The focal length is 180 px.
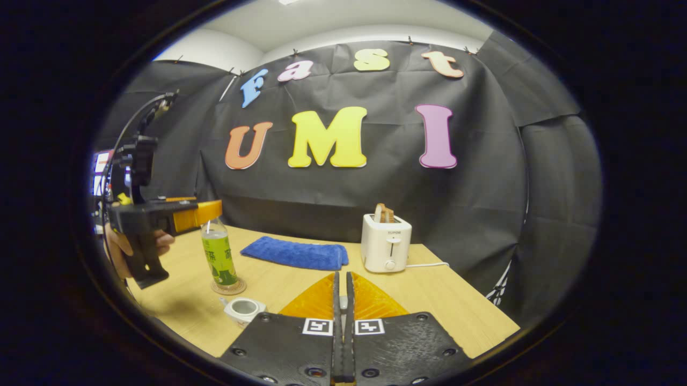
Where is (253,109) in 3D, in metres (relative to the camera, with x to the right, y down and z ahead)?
(-0.498, -0.640, 0.757)

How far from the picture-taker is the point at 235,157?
2.652 ft

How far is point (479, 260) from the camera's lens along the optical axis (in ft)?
1.719

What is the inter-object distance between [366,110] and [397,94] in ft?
0.562

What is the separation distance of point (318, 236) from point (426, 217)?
1.545ft

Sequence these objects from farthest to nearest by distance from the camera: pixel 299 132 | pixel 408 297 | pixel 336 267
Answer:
pixel 299 132
pixel 336 267
pixel 408 297

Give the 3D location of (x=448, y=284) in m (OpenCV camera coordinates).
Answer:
(0.279, 0.223, 0.359)

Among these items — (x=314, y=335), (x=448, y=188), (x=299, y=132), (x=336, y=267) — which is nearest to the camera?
(x=314, y=335)

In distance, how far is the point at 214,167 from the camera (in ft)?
2.762

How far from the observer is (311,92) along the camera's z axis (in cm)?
69.2

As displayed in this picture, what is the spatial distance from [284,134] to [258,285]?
0.716 metres

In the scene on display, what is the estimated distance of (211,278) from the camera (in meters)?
0.333

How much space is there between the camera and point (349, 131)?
0.667 meters

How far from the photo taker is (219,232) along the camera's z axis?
28.7cm

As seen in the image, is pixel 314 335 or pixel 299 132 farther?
pixel 299 132

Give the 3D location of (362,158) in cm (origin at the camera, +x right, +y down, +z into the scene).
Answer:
(8.4, -22.5, 66.6)

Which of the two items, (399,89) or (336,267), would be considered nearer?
(336,267)

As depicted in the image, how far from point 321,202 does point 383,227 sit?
0.355 m

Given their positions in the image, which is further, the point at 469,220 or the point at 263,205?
the point at 263,205

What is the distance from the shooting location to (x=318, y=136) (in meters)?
0.705

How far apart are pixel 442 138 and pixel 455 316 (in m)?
0.644

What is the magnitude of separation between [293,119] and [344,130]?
271mm

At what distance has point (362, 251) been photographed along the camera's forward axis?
56.3cm
